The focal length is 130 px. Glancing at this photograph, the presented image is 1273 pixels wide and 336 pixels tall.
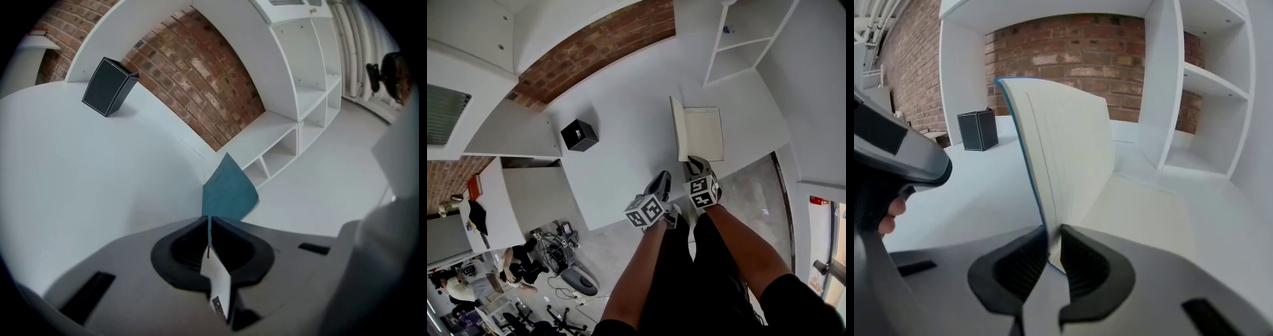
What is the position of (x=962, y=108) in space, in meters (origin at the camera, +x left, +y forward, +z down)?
(0.411, 0.413, -0.243)

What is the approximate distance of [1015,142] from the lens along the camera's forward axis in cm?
43.5

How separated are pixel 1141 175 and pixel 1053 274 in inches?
10.05

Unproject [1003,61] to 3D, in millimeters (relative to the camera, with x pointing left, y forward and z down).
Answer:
(298, 492, -536)

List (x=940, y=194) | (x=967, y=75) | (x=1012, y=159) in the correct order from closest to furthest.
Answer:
(x=940, y=194) < (x=1012, y=159) < (x=967, y=75)

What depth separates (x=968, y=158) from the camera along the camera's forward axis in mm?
315

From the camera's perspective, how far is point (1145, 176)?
0.842 ft

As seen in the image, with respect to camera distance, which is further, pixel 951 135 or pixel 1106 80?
pixel 1106 80

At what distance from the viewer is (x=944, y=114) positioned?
0.349 metres

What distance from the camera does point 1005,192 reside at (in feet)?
0.669

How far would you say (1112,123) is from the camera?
0.472m

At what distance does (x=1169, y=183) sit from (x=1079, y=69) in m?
0.525

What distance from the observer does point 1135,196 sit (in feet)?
0.654

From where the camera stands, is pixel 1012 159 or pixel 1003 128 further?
pixel 1003 128

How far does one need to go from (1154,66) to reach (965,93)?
2.279ft

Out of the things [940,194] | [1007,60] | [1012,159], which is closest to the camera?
[940,194]

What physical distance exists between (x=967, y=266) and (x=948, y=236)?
0.186 feet

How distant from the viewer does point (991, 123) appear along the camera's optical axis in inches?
14.60

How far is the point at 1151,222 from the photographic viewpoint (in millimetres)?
154

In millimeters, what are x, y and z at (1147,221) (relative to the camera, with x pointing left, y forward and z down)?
(-115, 156, 74)

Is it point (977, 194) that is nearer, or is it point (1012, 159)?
point (977, 194)

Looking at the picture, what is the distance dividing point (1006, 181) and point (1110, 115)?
0.500m

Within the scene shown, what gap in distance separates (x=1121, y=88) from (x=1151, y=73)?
6.49 inches
